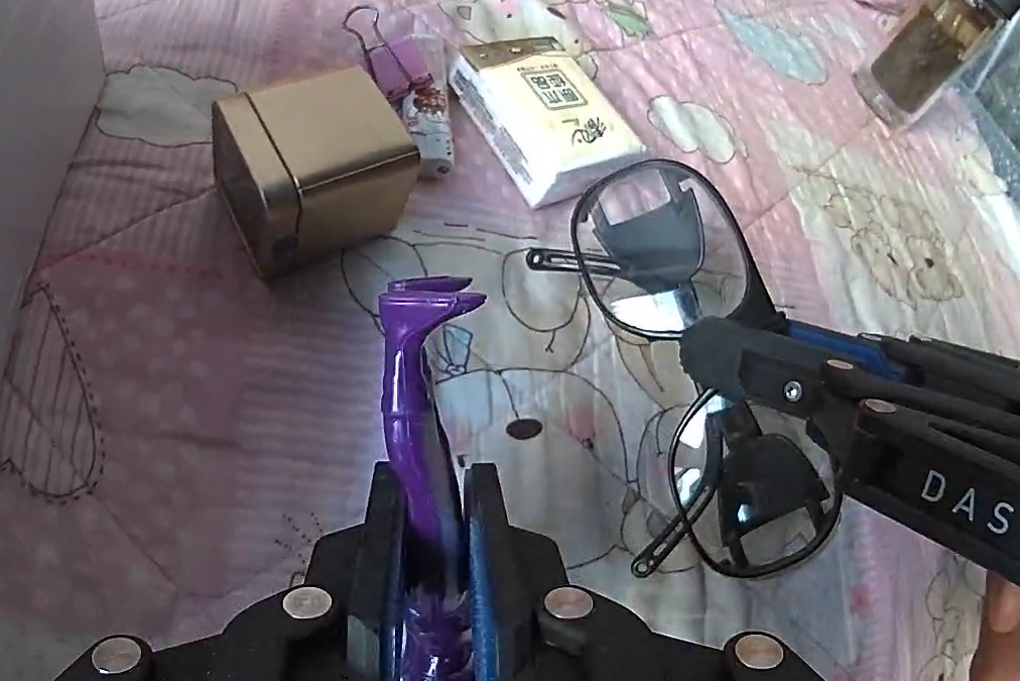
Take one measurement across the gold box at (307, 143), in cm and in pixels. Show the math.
True size ≈ 5.6 cm
Edge pixels: (285, 84), (348, 247)
Size in pixels = √((348 − 285)² + (247 − 84)²) = 175 px
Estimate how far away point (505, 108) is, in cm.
23.1
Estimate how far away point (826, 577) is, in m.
0.20
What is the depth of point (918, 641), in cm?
19.4
